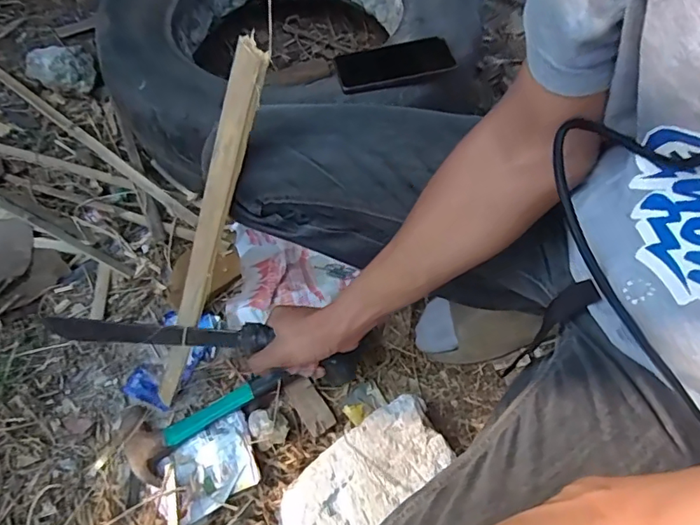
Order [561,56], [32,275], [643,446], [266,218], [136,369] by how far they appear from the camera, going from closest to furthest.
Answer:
[561,56] → [643,446] → [266,218] → [136,369] → [32,275]

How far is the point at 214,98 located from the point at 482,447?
22.10 inches

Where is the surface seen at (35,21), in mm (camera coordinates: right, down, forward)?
(-640, -490, 1012)

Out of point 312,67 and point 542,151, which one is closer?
point 542,151

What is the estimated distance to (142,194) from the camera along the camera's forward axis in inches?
32.03

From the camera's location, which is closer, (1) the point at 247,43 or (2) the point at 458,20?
(1) the point at 247,43

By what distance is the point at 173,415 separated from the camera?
645 mm

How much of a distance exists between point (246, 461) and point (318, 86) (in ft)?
1.627

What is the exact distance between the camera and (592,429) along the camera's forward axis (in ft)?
1.102

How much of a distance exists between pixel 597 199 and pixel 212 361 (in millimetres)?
520

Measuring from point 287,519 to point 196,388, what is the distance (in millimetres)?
227

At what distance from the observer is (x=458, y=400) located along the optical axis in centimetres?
63.4

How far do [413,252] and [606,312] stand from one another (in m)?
0.158

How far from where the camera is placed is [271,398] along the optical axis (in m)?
0.631

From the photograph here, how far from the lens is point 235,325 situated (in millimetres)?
679

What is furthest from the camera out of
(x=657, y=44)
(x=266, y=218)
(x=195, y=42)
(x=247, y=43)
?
(x=195, y=42)

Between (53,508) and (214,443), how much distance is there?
19.8 cm

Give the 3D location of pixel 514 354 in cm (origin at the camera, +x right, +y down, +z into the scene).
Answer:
(21.1, 11.8, 63.8)

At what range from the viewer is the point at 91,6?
103.9 centimetres

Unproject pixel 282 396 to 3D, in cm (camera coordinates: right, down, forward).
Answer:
(-8.7, 17.3, 64.1)

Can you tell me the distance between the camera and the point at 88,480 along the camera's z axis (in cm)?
60.4

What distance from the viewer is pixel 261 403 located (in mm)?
630

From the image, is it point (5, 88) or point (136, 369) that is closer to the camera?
point (136, 369)
